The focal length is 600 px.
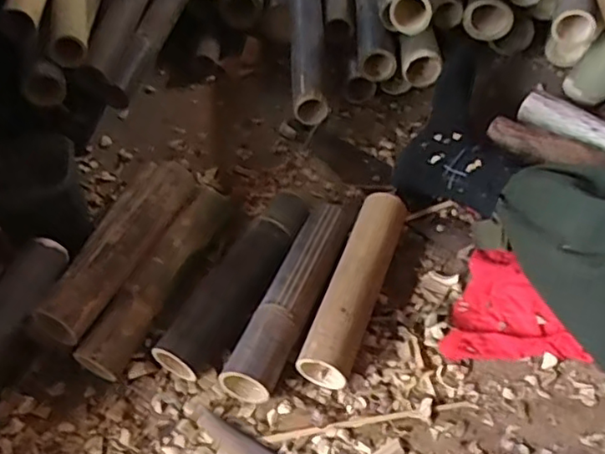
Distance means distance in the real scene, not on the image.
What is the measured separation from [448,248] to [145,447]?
432 mm

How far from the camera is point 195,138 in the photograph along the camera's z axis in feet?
3.092

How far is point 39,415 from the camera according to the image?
0.645 metres

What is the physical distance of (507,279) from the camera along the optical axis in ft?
2.280

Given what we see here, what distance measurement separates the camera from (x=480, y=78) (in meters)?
1.033

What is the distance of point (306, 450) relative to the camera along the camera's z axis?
0.607 meters

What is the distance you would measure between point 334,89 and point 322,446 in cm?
57.5

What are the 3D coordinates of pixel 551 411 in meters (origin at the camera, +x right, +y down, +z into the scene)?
(0.258, 0.191, 0.621)

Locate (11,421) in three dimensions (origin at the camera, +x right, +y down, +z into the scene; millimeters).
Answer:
(-310, 207, 640)

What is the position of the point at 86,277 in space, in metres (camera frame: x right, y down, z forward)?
(-0.234, 0.055, 0.649)

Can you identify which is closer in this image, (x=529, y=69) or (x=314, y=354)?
(x=314, y=354)

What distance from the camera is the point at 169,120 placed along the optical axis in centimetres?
98.2

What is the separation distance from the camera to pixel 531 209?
2.131 ft

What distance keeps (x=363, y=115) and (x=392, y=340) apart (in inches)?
16.17

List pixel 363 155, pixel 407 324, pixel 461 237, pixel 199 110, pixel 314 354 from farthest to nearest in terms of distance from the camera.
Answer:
pixel 199 110 → pixel 363 155 → pixel 461 237 → pixel 407 324 → pixel 314 354

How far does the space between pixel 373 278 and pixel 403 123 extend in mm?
346

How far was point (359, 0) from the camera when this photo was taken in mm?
1010

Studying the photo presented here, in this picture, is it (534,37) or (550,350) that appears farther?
(534,37)

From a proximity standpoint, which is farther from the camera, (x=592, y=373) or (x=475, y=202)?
(x=475, y=202)

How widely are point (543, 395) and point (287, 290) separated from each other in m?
0.295

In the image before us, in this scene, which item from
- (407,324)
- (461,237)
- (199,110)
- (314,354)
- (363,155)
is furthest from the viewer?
(199,110)

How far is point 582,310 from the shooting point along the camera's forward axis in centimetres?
58.6

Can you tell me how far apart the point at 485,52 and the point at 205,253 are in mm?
599
